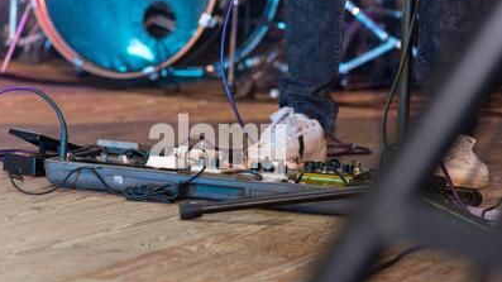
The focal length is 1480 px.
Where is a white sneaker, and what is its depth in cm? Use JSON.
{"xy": [290, 139], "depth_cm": 456.2}
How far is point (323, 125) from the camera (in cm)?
474.8
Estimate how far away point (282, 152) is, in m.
4.533
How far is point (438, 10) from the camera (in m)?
4.612
